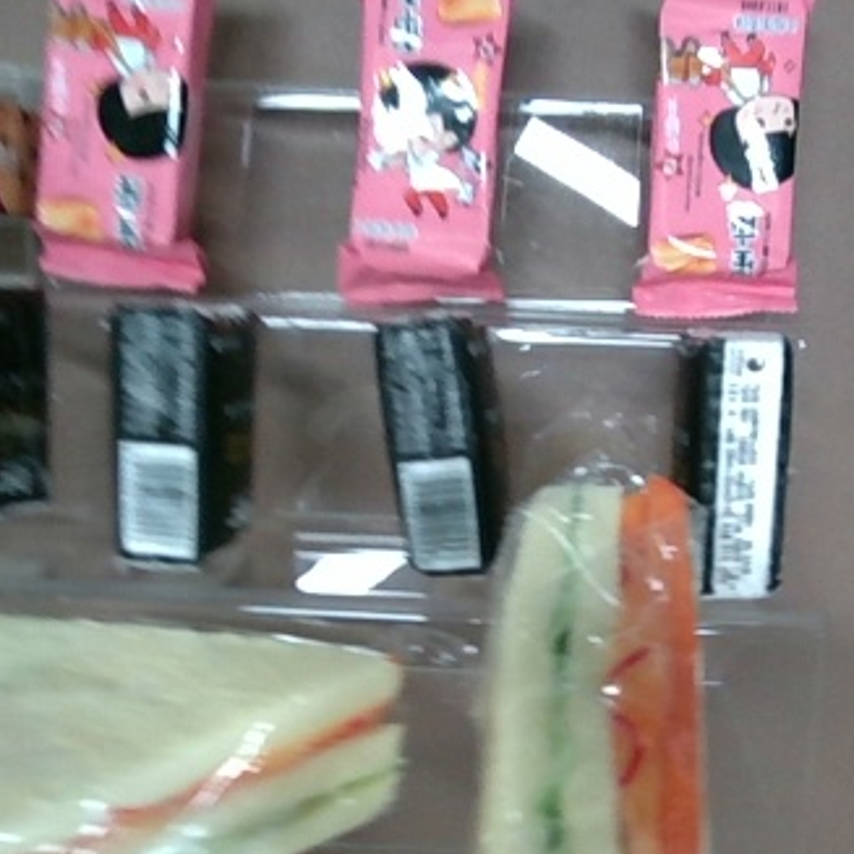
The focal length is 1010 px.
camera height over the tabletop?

424 mm

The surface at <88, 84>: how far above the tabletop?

66 mm

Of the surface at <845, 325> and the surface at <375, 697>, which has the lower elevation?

the surface at <845, 325>

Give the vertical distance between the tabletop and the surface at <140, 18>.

66 mm

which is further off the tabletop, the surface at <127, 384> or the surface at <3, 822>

the surface at <3, 822>

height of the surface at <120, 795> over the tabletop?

213 mm

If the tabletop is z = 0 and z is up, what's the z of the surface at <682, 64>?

67 mm

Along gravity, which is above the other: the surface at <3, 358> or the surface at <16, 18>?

the surface at <3, 358>

